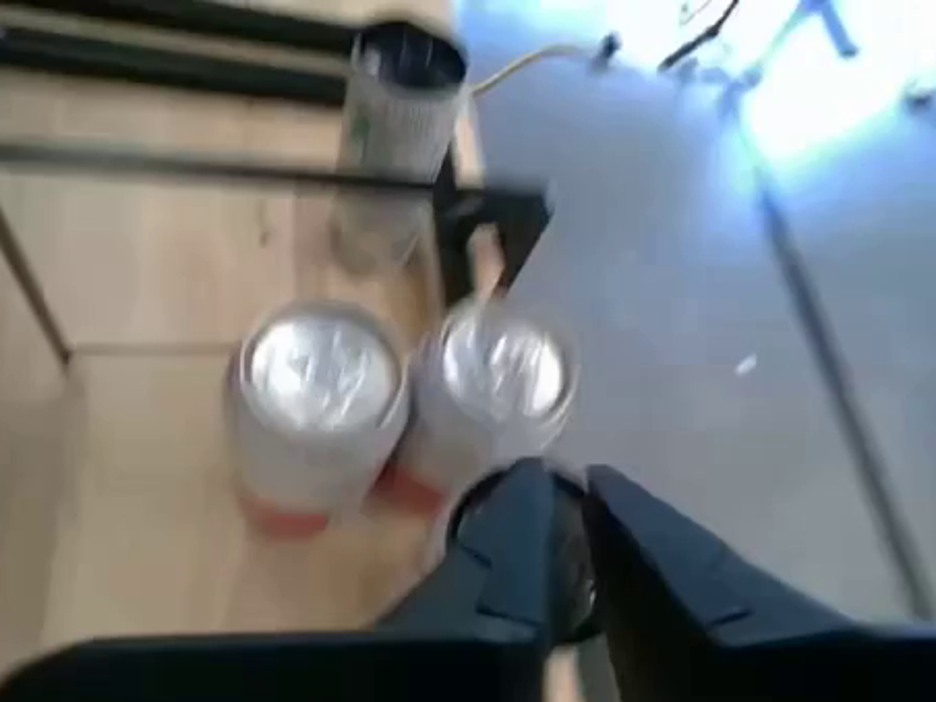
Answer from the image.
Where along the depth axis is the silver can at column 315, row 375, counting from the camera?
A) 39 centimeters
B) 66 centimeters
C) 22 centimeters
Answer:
C) 22 centimeters
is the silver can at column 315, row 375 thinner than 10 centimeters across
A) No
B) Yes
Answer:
B) Yes
